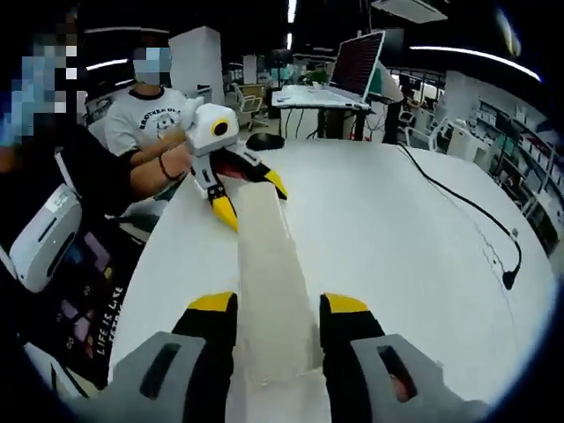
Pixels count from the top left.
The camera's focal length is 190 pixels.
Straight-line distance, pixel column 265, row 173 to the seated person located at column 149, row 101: 51.2 centimetres.
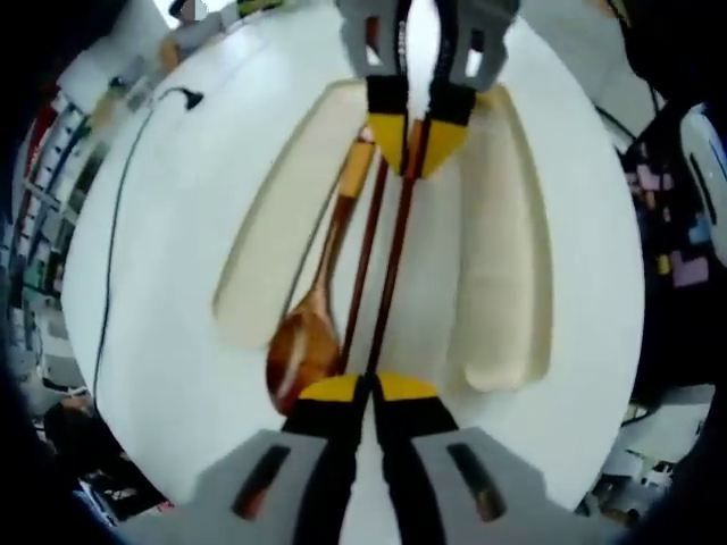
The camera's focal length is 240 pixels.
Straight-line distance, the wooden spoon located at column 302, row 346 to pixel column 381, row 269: 5.9 centimetres.
